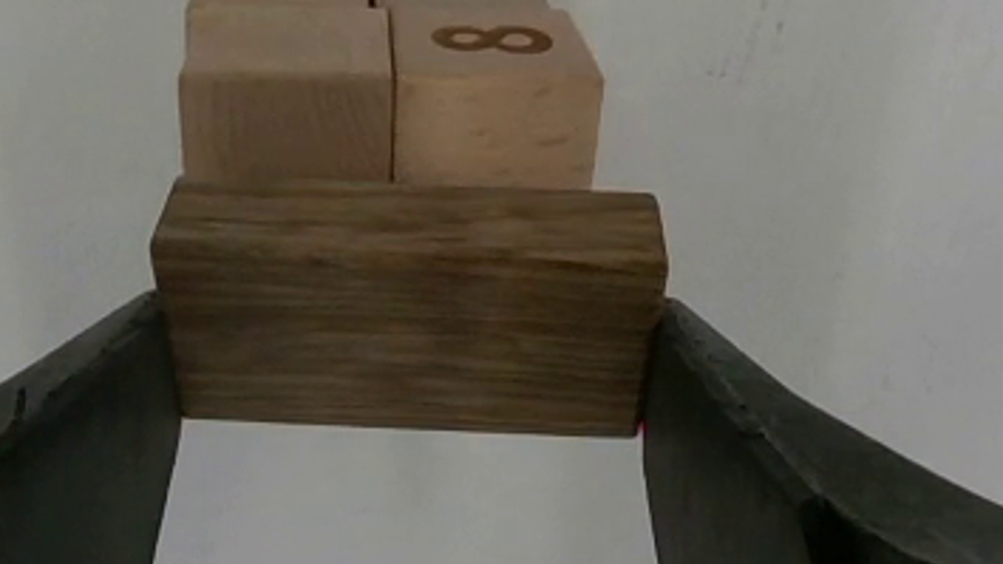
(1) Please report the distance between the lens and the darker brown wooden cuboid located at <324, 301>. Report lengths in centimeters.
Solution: Estimated at 13.4 cm.
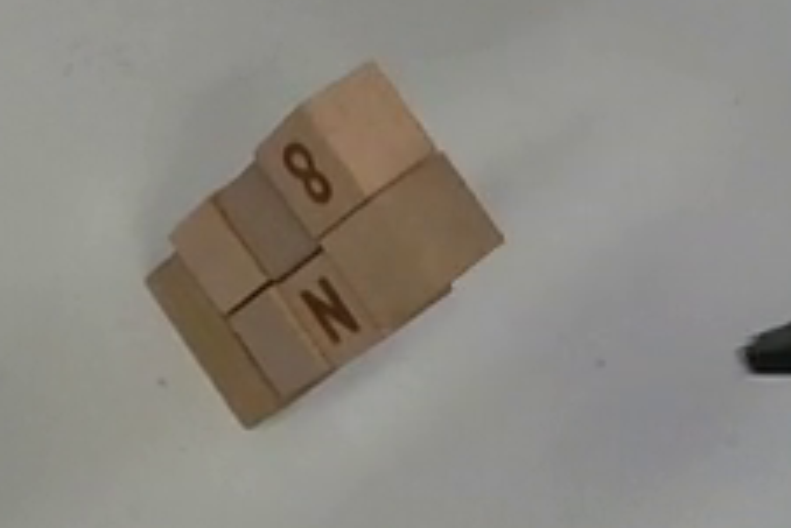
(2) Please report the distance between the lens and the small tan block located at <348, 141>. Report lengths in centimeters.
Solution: Estimated at 35.1 cm.
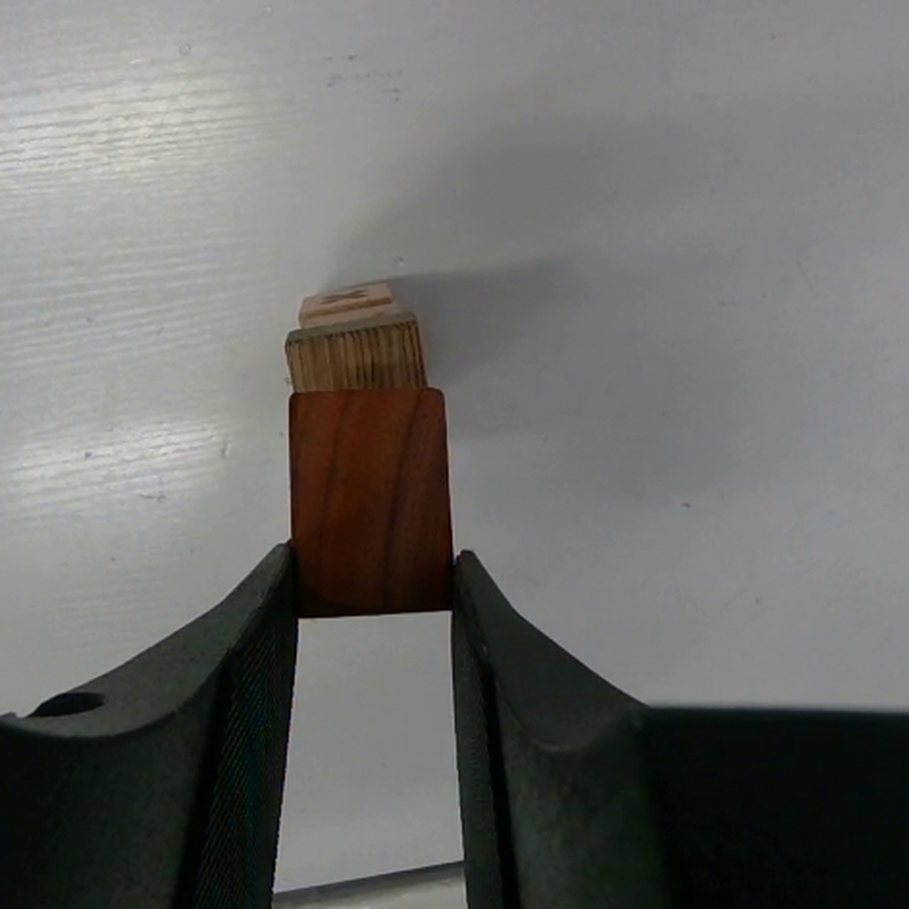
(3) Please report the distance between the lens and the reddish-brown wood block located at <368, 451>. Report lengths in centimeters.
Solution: Estimated at 15.2 cm.
